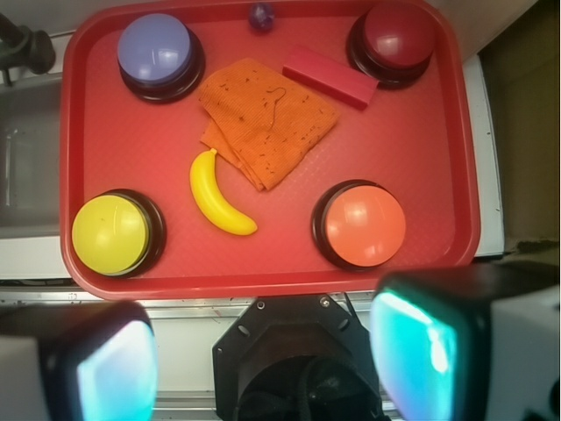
Tell me which of the red tray at (x=421, y=167) and the pale-yellow button at (x=110, y=231) is more distant from the lens.
A. the red tray
B. the pale-yellow button
=> A.
distance camera the orange cloth at (x=267, y=118)
A. 14.1 cm
B. 46.9 cm
C. 25.7 cm
=> C.
Guess how far the glossy yellow banana at (x=209, y=196) is from the lens.
A. 25.6 cm
B. 35.9 cm
=> A.
Based on this photo, what's the distance between the red tray at (x=421, y=167) and the orange cloth at (x=267, y=118)?
A. 52.6 cm
B. 35.6 cm
C. 24.1 cm
D. 16.3 cm
=> D.
What's the spatial distance between the spot at pixel (x=15, y=18) and the pale-yellow button at (x=110, y=231)?
A. 26.4 cm
B. 12.2 cm
C. 18.0 cm
=> A.
Compute the depth of the red block at (x=330, y=76) in camera coordinates.
A. 27.0 cm
B. 12.9 cm
=> A.
Find the distance between the spot at pixel (x=125, y=35) and the camera.
A. 25.4 cm
B. 12.8 cm
=> A.
